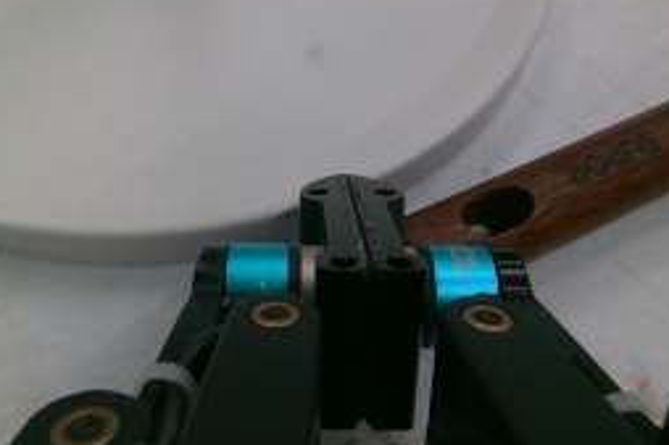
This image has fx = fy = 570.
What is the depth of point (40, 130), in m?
0.120
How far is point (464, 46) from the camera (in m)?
0.134
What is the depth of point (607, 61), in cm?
14.8
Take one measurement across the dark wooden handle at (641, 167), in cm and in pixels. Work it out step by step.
Actual size ≈ 1.7 cm
Edge pixels: (622, 121), (654, 196)
Apparent size = √((654 − 622)² + (196 − 121)²) = 82 px
